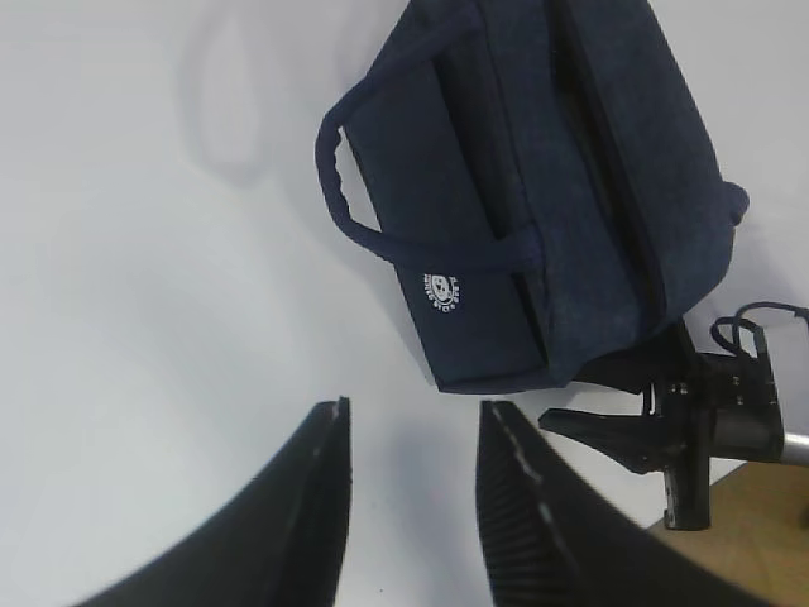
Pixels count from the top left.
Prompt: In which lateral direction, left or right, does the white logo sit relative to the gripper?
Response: Right.

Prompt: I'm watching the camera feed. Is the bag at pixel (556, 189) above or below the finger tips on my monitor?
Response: Above.

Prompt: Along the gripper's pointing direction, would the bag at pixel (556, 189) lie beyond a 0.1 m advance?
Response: Yes.

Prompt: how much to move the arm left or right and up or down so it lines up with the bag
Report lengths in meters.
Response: Right by 0.066 m, up by 0.013 m.

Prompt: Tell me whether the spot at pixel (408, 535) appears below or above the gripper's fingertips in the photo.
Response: Below.

